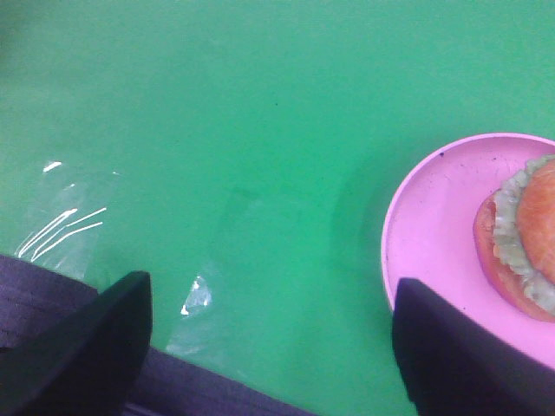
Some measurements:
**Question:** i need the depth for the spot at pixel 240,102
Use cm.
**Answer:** Roughly 35.5 cm.

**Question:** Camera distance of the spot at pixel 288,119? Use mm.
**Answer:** That's 353 mm.

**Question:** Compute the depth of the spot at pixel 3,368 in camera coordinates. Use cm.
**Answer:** The depth is 7.0 cm.

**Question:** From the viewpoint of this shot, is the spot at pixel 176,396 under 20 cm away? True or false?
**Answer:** false

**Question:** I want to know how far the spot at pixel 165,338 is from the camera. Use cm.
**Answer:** Maybe 29.9 cm.

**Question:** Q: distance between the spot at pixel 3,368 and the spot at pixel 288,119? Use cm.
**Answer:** That's roughly 30.1 cm.

